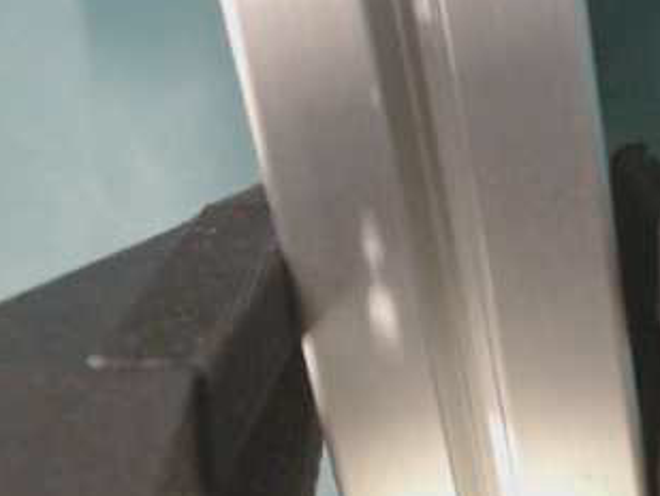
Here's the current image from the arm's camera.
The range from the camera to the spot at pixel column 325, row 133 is 0.124 m.
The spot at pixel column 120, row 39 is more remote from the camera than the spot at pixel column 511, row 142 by 0.048 m.
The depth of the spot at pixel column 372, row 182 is 0.125 m.
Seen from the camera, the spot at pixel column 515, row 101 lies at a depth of 0.122 m.
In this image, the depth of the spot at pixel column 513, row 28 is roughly 0.119 m.
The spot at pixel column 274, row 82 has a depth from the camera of 0.123 m.
